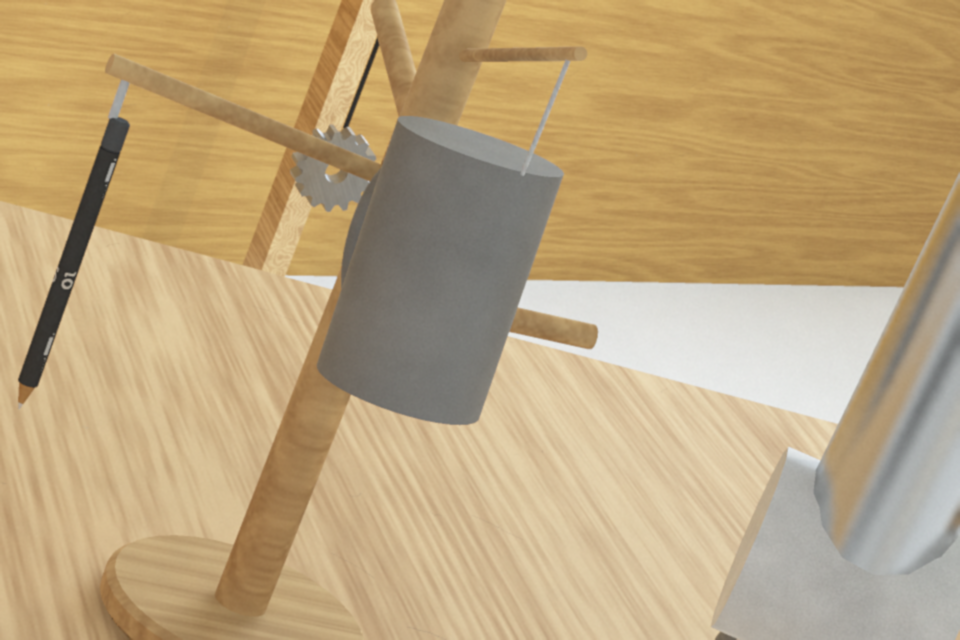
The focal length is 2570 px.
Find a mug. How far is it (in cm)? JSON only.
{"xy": [436, 270], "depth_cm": 93.2}
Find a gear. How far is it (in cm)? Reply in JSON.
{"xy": [335, 184], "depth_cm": 110.8}
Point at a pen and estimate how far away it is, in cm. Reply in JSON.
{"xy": [72, 256], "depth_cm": 99.8}
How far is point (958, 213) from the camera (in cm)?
88.4
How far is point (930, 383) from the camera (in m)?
0.900
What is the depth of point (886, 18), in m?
5.673
